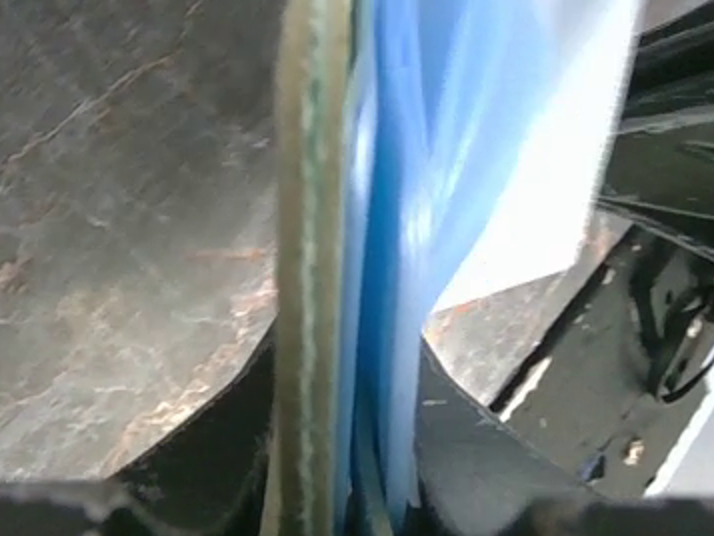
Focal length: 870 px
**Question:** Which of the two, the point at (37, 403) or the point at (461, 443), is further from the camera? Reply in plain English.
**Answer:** Of the point at (37, 403) and the point at (461, 443), the one sitting further away is the point at (37, 403).

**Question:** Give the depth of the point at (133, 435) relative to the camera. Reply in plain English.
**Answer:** Relative to the camera, the point at (133, 435) sits at a depth of 18.8 cm.

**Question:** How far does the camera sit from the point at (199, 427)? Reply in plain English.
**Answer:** The z-distance from the camera to the point at (199, 427) is 9.4 cm.

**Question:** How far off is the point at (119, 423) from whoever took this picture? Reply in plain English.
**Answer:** The camera sees the point at (119, 423) at a depth of 18.5 cm.

